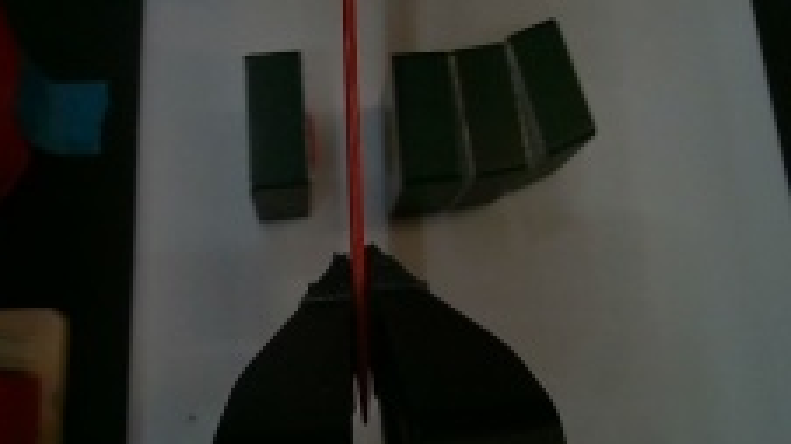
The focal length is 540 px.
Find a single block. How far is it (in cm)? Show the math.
Pixel: (274, 131)
Edges: (251, 137), (304, 135)
Span in pixels = sqrt((304 - 251)^2 + (137 - 135)^2) = 53 px
Physical span ≈ 1.7 cm
Depth = focal length * physical span / span in pixels = 540 * 1.7 / 53 = 17.3 cm
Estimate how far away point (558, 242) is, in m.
0.206
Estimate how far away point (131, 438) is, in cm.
18.7
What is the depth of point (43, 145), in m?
0.204
